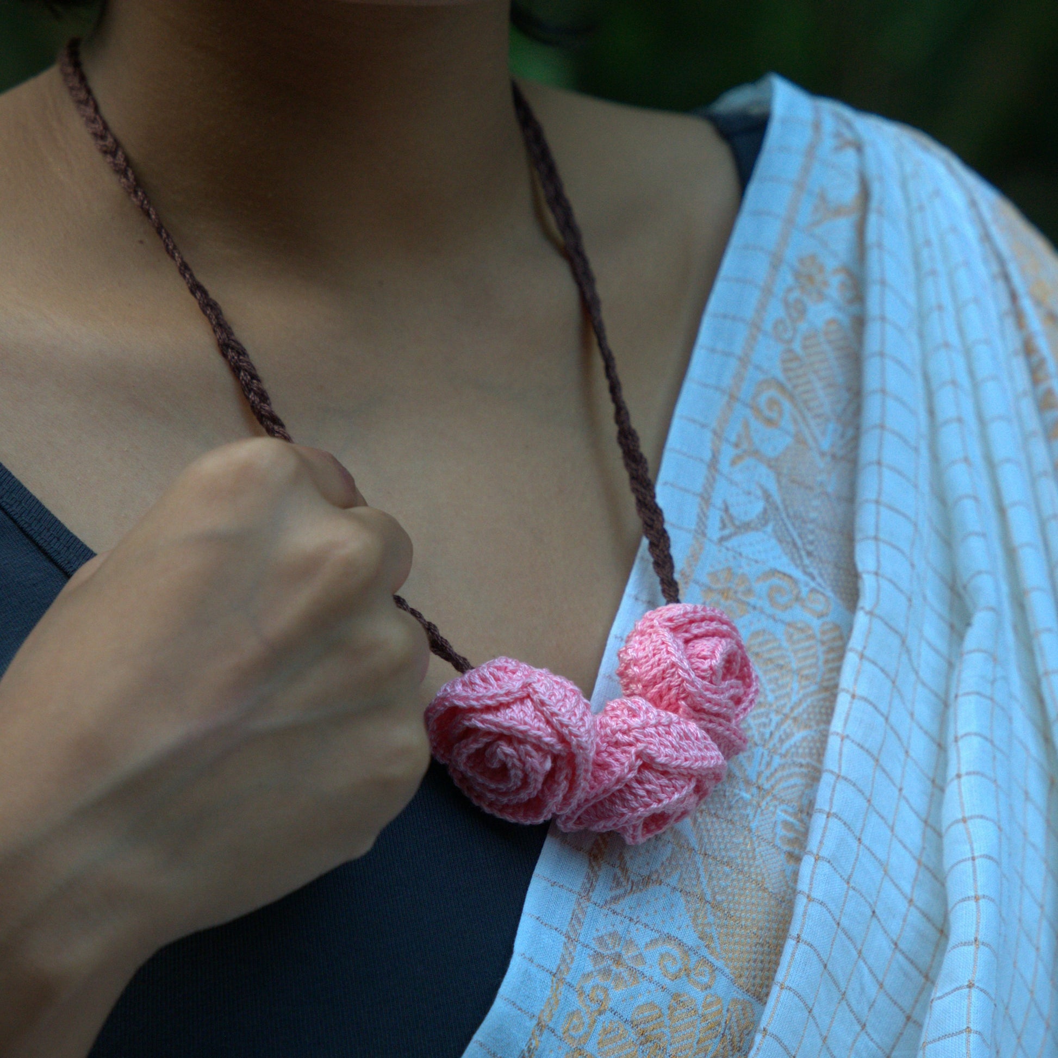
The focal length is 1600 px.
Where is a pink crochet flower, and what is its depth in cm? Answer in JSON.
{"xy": [645, 772], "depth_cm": 40.8}
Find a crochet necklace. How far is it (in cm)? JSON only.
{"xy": [516, 701], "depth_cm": 40.0}
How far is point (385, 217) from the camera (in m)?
0.481
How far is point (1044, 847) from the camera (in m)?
0.469
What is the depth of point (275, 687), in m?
0.351
